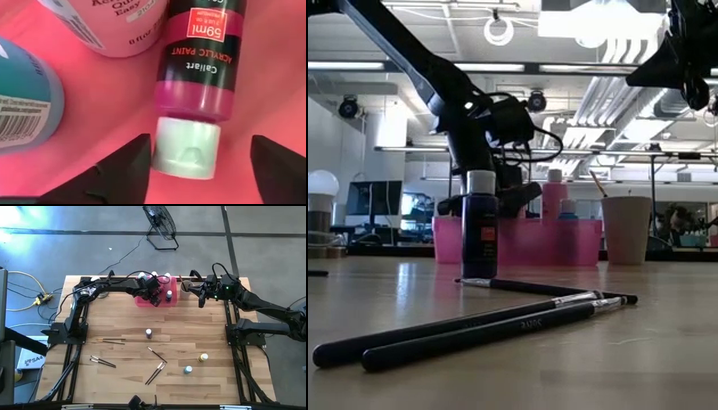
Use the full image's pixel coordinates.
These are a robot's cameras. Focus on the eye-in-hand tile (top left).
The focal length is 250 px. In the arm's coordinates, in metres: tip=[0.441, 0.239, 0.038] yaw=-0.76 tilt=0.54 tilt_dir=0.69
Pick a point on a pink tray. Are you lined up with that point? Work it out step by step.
Pink tray: at (295, 98)
Going straight down, the gripper lands at: (202, 150)
Gap right in the image ≈ 0.049 m
Gap up in the image ≈ 0.026 m
Image right, in the arm's axes = (cos(yaw), sin(yaw)) = (cos(-0.76), sin(-0.76)) = (0.725, -0.689)
Image up, in the arm's axes = (-sin(yaw), cos(yaw)) = (0.689, 0.725)
Move = gap right * image right + gap up * image up = 0.049 * (0.725, -0.689) + 0.026 * (0.689, 0.725) = (0.053, -0.015) m
Target = tip + move = (0.441, 0.239) + (0.053, -0.015) = (0.494, 0.224) m
Distance to move = sqrt(0.053^2 + (-0.015)^2) = 0.055 m
Lined up (within 0.02 m)? 0.055 >= 0.02, so no
